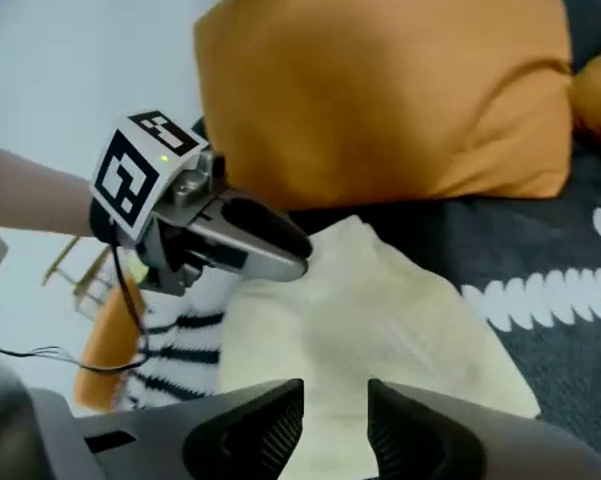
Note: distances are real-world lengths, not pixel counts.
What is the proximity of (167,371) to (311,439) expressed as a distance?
0.330 metres

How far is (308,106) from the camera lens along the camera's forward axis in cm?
21.2

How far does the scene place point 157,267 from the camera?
0.529ft

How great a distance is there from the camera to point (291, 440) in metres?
0.068

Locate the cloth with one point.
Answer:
(359, 324)

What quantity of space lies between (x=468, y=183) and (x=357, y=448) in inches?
10.92

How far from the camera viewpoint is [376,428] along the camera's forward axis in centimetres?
6.4

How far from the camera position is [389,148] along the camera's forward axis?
0.644 ft

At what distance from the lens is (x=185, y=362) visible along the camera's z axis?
0.956ft

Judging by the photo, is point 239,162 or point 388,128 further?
point 239,162

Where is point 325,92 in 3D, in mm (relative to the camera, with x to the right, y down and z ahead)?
(22, -157, 197)

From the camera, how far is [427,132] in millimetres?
169

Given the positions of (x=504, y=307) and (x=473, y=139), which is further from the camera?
(x=473, y=139)

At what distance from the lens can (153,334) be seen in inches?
17.78

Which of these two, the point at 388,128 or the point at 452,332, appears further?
the point at 388,128

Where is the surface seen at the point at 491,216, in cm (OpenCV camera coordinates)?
(21.3, -3.8, 17.3)

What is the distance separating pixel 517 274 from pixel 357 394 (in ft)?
0.607

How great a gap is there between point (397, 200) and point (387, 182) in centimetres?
3.0
